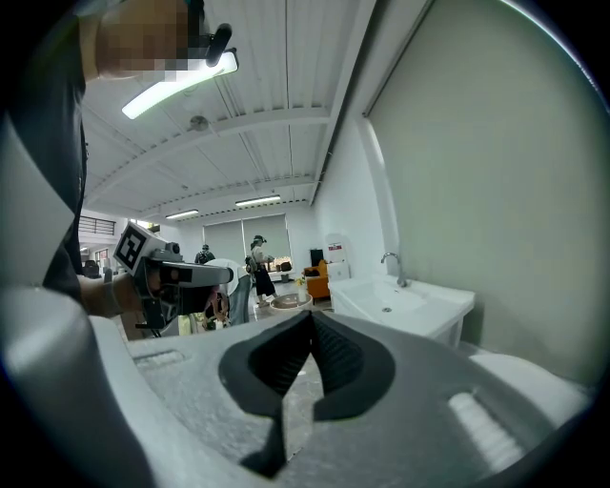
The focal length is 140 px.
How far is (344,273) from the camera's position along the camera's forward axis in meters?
2.208

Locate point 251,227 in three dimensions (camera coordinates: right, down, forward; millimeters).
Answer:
(-2105, -402, 5132)

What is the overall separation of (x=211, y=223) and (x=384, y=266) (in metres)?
5.696

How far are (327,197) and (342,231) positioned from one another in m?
1.106

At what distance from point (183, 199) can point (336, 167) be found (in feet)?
13.306

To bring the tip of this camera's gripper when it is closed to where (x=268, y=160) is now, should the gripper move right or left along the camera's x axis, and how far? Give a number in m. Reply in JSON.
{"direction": "left", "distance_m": 0.788}

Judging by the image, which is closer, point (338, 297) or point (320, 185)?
point (338, 297)

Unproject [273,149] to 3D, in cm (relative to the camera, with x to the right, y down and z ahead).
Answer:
(-63.1, -160.5, 233.2)

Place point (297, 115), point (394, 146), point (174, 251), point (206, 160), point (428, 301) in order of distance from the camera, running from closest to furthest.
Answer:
point (174, 251), point (428, 301), point (394, 146), point (297, 115), point (206, 160)

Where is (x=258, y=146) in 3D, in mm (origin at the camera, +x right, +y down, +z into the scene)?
(-847, -1580, 2175)

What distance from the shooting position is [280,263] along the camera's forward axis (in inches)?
205.59

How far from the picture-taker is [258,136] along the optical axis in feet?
6.391

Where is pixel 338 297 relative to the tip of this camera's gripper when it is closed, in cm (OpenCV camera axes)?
(25.5, 42.9, 99.7)

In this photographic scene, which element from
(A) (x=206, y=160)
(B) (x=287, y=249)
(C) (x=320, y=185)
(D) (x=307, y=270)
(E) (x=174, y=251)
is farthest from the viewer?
(B) (x=287, y=249)

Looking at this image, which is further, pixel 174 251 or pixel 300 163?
pixel 300 163

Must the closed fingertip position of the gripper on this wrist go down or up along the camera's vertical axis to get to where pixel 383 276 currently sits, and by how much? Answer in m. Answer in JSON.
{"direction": "down", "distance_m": 0.314}

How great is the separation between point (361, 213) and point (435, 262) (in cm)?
97.0

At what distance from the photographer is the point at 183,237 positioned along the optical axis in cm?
466.5

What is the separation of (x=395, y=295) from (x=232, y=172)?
3462 millimetres

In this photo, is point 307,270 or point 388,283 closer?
point 388,283

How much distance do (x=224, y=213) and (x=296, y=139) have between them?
13.433 feet

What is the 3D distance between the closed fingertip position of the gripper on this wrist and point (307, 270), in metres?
4.594

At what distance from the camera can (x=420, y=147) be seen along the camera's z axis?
0.808 meters

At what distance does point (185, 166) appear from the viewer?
2069mm

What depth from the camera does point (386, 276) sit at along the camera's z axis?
121.9 centimetres

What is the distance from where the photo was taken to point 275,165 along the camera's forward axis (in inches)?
112.90

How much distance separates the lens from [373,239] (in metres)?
1.444
